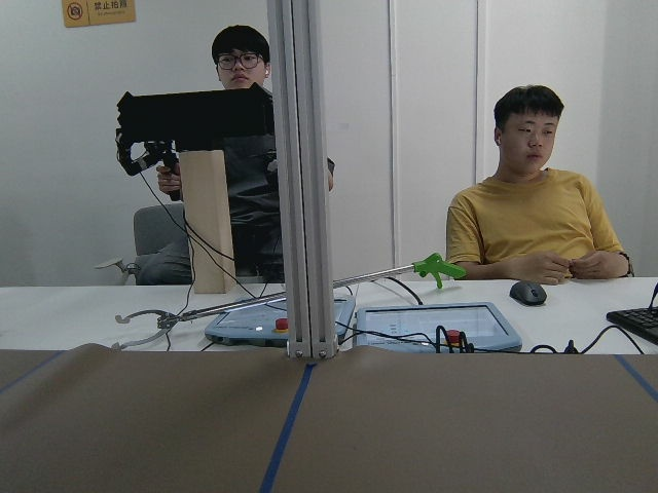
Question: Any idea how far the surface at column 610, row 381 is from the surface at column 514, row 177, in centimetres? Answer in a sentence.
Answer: A string stretched from the surface at column 610, row 381 to the surface at column 514, row 177 would measure 106.9 cm.

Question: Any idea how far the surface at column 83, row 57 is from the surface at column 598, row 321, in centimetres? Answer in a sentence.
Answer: A string stretched from the surface at column 83, row 57 to the surface at column 598, row 321 would measure 268.9 cm.

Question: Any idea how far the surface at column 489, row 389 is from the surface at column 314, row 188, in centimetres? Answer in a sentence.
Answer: A string stretched from the surface at column 489, row 389 to the surface at column 314, row 188 would measure 32.3 cm.

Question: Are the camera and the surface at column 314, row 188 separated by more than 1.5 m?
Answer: No.

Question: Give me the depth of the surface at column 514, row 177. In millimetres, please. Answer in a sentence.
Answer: From where the picture was taken, the surface at column 514, row 177 is about 1525 mm away.

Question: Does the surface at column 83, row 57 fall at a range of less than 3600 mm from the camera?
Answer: Yes.

